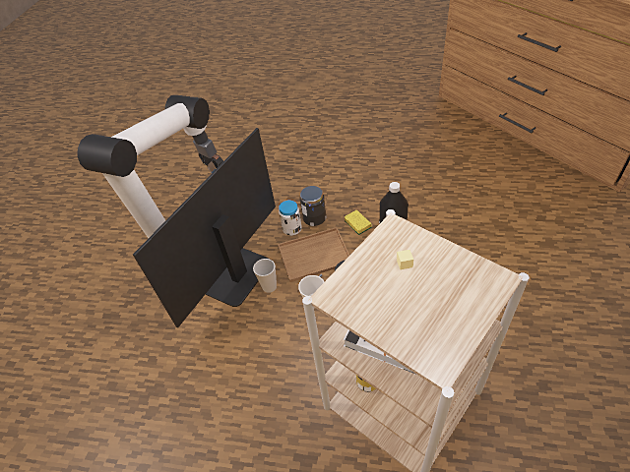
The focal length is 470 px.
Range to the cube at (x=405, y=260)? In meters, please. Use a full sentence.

The range from the camera to the cube at (x=405, y=260) is 0.91 m.

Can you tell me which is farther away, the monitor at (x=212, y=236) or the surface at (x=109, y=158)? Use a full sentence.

Of the monitor at (x=212, y=236) and the surface at (x=109, y=158), the more remote from the camera is the monitor at (x=212, y=236).

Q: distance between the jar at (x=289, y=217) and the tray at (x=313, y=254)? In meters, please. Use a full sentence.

distance from the jar at (x=289, y=217) to the tray at (x=313, y=254) is roughly 0.15 m

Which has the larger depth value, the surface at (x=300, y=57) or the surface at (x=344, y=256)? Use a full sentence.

Of the surface at (x=300, y=57) and the surface at (x=344, y=256), the camera is farther from the surface at (x=300, y=57).

